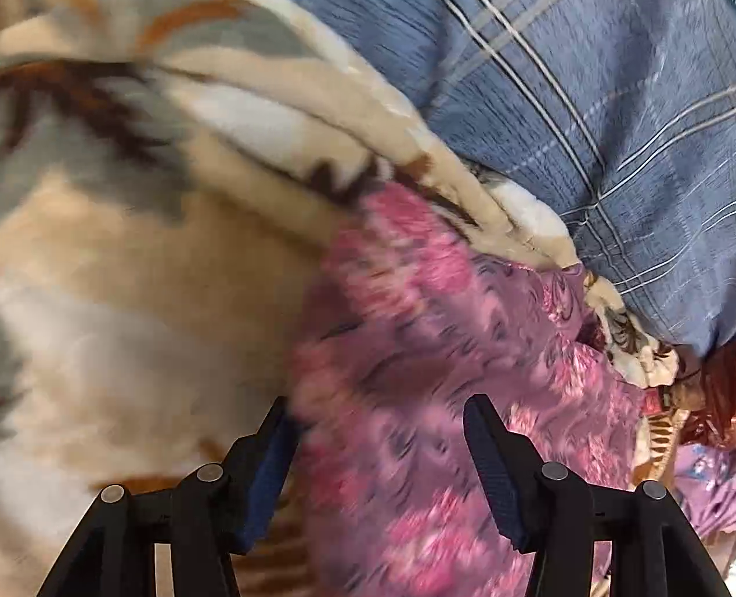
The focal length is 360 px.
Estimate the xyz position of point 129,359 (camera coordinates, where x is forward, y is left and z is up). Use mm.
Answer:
(113, 91, -22)

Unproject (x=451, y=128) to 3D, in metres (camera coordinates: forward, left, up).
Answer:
(0.192, -0.049, 0.101)

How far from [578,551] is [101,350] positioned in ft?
0.508

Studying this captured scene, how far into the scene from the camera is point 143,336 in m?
0.117

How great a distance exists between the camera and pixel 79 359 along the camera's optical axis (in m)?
0.101

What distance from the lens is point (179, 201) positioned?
128mm

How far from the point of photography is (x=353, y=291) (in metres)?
0.138

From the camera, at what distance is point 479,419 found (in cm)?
10.4

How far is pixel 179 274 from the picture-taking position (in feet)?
0.419

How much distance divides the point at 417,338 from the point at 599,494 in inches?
3.75

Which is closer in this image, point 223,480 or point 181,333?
point 223,480

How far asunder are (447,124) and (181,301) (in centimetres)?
17.0

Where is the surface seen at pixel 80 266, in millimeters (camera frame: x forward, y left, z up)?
(102, 107, 13)

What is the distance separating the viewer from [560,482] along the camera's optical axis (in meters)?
0.068

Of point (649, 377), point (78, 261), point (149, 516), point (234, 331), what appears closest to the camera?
point (149, 516)

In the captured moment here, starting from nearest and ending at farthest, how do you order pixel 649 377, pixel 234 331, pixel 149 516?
pixel 149 516, pixel 234 331, pixel 649 377

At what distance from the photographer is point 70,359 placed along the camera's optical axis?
0.098 meters

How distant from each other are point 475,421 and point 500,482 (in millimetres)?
27

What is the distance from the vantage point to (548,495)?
66 millimetres

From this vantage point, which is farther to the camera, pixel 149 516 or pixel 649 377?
pixel 649 377

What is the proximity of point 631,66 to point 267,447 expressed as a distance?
24.6 centimetres

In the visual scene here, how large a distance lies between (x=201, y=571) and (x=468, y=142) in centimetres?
23.0
